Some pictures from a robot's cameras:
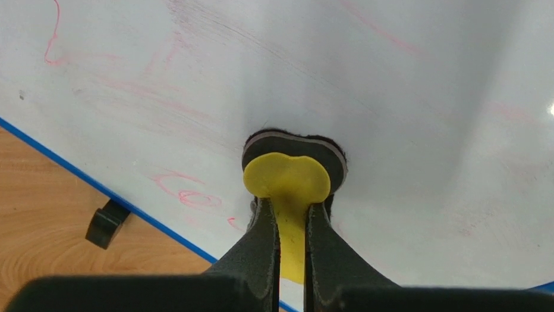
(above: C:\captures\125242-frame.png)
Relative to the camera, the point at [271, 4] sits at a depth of 12 cm.
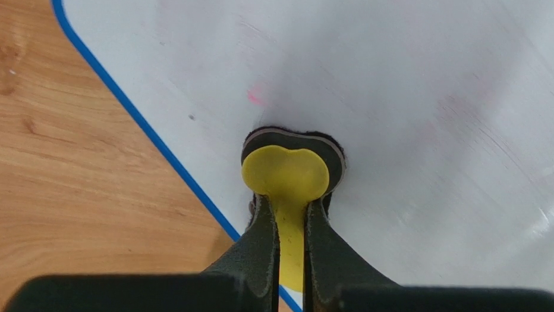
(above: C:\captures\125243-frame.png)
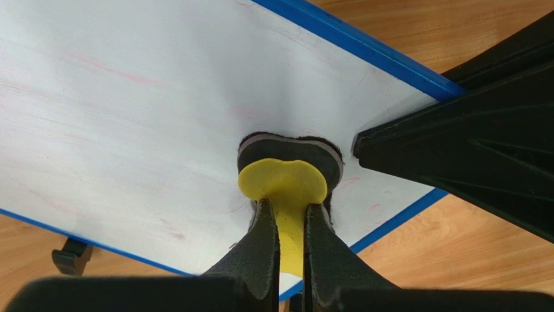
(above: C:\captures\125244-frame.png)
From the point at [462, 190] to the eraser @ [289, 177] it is 6 cm.
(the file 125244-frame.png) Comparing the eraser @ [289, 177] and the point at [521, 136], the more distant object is the eraser @ [289, 177].
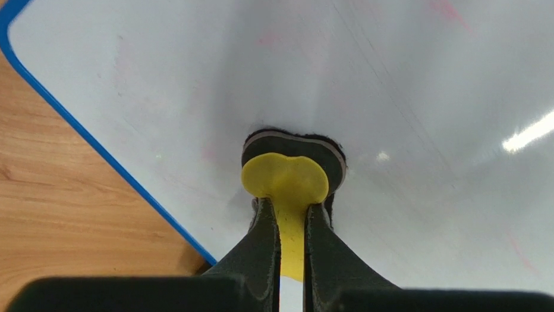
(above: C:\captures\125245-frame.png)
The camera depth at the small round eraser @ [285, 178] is 13 cm.
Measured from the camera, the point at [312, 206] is 13 cm away.
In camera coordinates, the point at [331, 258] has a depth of 9 cm.
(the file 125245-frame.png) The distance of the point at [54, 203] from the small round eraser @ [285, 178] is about 16 cm.
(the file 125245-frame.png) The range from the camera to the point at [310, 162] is 12 cm.
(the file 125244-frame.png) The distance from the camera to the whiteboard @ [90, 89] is 14 cm.
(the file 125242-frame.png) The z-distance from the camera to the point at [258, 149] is 14 cm.
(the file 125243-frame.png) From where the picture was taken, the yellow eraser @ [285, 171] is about 13 cm away.
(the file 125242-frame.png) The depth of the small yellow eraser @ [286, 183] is 13 cm.
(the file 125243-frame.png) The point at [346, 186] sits 22 cm from the camera.
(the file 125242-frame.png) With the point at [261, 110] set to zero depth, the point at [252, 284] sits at -7 cm.
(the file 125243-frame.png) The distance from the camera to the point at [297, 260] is 13 cm.
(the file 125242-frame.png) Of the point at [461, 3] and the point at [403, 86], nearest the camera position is the point at [461, 3].
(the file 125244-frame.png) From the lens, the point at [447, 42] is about 25 cm away.
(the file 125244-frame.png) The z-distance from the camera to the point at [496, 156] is 11 cm.
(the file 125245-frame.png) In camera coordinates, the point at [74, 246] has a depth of 23 cm.
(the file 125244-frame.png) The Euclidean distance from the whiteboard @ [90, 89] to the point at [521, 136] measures 14 cm.
